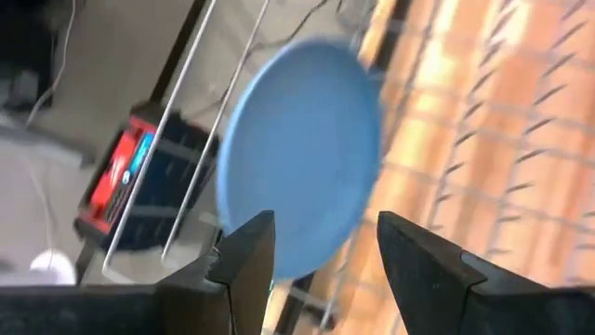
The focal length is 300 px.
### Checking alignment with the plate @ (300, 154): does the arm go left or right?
Left

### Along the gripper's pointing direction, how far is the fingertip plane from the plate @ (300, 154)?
0.126 m

